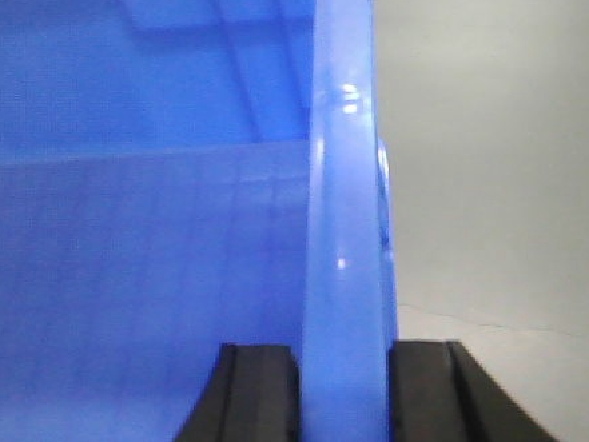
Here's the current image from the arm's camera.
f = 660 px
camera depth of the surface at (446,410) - 9 centimetres
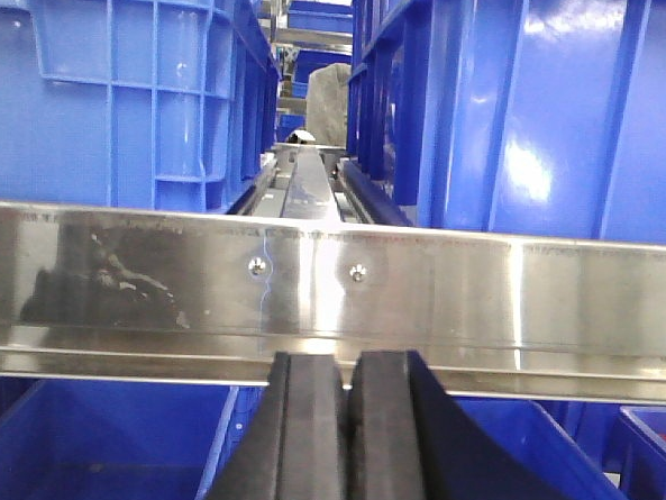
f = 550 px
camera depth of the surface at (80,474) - 96 centimetres
